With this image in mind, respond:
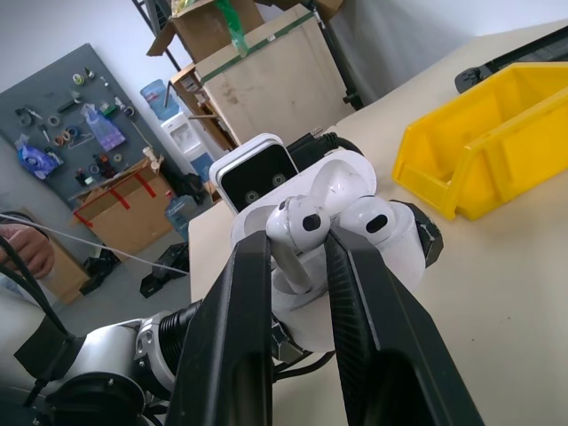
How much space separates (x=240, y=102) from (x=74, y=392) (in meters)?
0.94

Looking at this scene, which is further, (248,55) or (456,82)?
(248,55)

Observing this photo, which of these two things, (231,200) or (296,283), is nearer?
(296,283)

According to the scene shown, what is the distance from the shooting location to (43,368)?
24.5cm

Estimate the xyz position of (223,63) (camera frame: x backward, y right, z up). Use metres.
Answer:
(-1.008, -0.159, 0.432)

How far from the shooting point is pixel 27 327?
25.2 centimetres

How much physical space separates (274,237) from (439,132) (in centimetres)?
37.6

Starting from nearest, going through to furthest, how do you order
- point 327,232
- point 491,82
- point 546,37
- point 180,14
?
1. point 327,232
2. point 491,82
3. point 546,37
4. point 180,14

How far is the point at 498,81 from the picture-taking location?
395 millimetres

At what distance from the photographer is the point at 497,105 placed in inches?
15.87

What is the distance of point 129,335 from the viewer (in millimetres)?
277

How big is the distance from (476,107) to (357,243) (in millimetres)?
404

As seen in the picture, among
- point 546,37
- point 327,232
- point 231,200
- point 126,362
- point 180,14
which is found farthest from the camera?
point 180,14

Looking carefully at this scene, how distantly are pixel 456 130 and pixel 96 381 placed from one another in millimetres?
432

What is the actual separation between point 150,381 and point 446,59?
0.86m

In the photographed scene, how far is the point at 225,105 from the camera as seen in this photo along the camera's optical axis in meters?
1.05

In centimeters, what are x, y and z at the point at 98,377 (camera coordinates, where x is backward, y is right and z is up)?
(-23.9, -12.4, -11.5)

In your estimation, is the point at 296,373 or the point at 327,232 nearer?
the point at 327,232

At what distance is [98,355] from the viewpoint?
0.25 metres

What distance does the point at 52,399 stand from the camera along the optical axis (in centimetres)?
23.3

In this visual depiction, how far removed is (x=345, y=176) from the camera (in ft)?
0.54

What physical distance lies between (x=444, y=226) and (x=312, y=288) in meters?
0.30

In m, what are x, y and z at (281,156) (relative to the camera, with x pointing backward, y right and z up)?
(-0.178, 0.002, 0.028)
